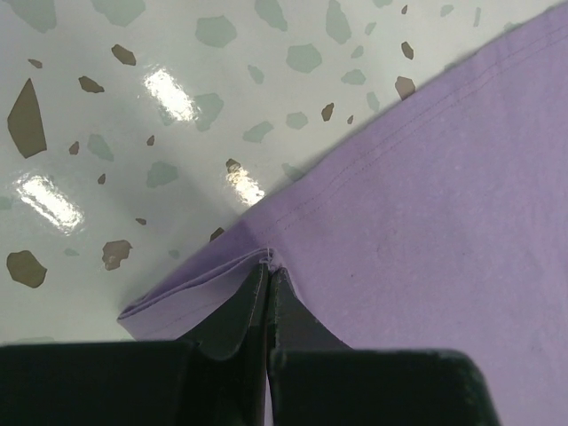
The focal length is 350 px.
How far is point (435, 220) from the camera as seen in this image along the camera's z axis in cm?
22.2

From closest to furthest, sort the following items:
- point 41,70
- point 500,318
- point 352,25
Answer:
point 41,70 < point 352,25 < point 500,318

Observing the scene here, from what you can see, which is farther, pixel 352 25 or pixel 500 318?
pixel 500 318

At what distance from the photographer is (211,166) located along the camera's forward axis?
0.577ft

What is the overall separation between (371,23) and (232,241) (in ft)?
0.457

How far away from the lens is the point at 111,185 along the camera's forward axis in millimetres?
164

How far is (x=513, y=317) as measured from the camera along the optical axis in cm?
26.1

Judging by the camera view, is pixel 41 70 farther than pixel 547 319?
No

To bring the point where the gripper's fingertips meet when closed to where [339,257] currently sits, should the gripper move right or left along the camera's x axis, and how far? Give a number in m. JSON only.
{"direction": "right", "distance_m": 0.038}

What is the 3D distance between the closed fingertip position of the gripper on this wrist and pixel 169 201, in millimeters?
66

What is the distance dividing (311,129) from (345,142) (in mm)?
21

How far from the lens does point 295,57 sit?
0.177 metres

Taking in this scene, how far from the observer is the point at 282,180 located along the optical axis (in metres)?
0.188

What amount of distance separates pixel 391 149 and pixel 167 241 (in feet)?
0.445

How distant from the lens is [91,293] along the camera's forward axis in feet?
0.562

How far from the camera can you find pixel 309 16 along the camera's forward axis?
175 mm

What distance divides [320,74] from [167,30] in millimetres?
78

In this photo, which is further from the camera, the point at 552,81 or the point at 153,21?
the point at 552,81

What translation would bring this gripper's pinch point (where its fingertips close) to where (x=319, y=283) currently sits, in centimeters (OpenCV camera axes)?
(2.6, 1.6, 5.8)

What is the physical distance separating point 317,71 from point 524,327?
249 mm

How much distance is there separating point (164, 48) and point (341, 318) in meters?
0.177

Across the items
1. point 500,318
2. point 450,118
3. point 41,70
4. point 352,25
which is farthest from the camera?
point 500,318

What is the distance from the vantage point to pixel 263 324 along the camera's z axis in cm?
8.8

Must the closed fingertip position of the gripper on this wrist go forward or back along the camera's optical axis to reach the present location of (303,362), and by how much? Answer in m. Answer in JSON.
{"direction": "back", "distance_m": 0.116}

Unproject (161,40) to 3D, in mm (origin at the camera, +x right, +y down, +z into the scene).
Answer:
(-59, -81, 158)

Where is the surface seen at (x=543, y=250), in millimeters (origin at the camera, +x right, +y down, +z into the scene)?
(190, 26, 256)

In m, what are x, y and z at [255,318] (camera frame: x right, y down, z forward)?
(-0.009, 0.026, 0.089)
